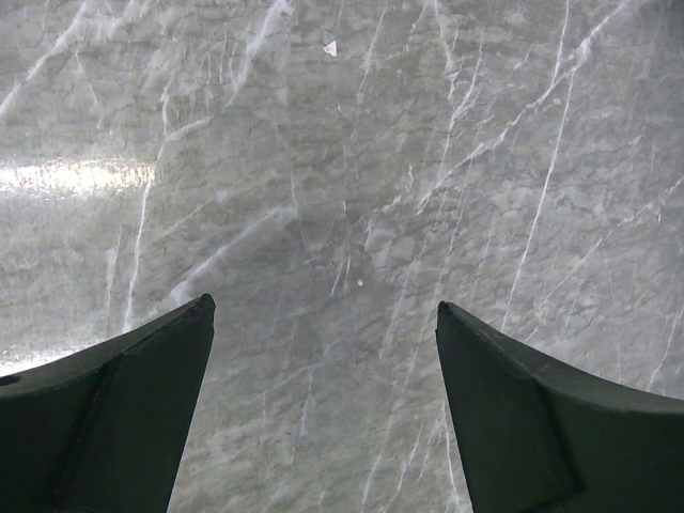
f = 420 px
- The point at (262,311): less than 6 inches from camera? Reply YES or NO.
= NO
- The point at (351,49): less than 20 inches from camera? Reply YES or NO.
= YES
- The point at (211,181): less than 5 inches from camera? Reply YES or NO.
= NO
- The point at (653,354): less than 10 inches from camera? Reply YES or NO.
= NO
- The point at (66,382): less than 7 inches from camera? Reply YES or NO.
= YES
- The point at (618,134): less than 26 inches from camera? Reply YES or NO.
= YES
